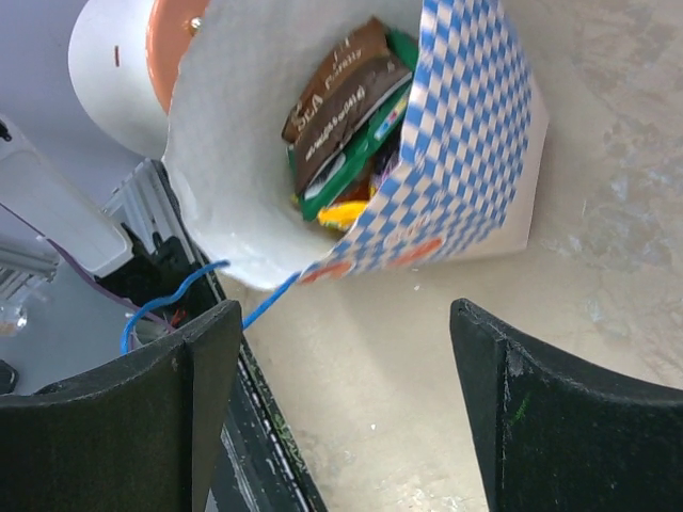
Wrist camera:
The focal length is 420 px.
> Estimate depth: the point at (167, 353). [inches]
Estimated at 3.7in.
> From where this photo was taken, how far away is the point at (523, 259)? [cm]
45.0cm from the camera.
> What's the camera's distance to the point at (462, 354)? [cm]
I'd say 13.3cm.
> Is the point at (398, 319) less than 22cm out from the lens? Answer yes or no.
no
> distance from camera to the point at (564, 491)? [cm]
Close to 7.4cm.
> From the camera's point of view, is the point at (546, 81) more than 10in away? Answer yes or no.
yes
